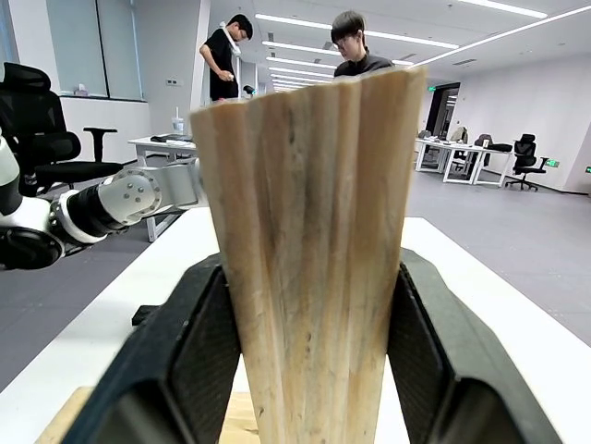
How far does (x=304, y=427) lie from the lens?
0.092 m

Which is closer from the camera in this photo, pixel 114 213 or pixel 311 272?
pixel 311 272

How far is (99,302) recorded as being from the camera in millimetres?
396

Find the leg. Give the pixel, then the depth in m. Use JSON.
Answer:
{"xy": [309, 251], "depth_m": 0.069}

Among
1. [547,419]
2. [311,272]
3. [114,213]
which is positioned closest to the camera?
[547,419]

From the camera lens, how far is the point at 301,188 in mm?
64

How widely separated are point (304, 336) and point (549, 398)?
0.394 meters

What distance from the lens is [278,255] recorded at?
70 mm

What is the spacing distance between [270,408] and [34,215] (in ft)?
1.198

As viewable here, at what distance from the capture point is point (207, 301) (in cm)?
6.3

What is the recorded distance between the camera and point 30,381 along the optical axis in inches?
10.85

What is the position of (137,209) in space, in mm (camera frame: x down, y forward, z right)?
(-29, 314, -191)

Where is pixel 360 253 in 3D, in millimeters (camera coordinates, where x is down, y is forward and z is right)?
(5, 67, 13)

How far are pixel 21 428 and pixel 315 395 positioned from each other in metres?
0.309

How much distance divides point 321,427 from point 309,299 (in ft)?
0.165

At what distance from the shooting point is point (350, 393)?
3.42 inches

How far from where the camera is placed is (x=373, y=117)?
0.058 metres

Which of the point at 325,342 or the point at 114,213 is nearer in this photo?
the point at 325,342
